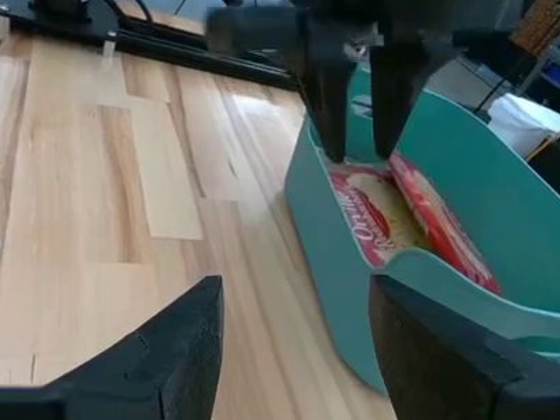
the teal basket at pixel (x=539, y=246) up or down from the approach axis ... down
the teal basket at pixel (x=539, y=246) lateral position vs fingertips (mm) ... right: 209
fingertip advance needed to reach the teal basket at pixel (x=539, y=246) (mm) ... 226
